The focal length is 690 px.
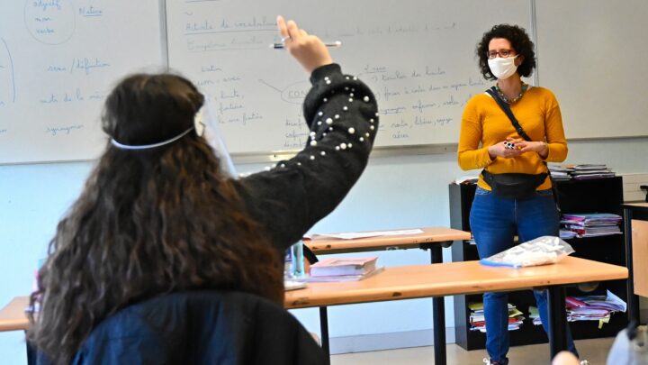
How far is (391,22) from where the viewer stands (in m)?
3.95

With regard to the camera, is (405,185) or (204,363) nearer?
(204,363)

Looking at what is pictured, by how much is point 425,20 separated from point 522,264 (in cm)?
230

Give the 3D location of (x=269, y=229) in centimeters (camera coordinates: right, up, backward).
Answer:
(-8, -7, -103)

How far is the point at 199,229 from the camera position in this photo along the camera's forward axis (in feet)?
2.97

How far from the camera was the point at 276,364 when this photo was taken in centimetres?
89

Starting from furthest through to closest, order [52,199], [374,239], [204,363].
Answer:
1. [52,199]
2. [374,239]
3. [204,363]

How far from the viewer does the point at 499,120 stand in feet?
9.66

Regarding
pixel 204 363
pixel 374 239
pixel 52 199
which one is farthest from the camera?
pixel 52 199

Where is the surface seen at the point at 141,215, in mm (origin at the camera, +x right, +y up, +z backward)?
(-238, -43, -906)

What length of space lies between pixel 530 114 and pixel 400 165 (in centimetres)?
117

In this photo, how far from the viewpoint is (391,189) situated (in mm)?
3996

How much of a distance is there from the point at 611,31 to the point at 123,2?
2.83 meters

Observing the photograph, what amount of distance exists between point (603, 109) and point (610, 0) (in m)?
0.65

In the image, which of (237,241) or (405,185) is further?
(405,185)

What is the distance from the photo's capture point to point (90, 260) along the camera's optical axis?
0.92m

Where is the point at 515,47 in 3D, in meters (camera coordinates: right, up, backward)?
(0.82, 0.58, -2.99)

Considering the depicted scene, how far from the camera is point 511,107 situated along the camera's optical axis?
2957 mm

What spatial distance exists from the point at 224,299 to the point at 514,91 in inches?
94.0

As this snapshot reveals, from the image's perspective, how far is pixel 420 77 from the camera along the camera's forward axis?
3.96 m

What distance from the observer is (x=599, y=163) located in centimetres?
415

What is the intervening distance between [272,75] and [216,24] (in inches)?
16.0

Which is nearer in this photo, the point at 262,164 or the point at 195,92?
the point at 195,92
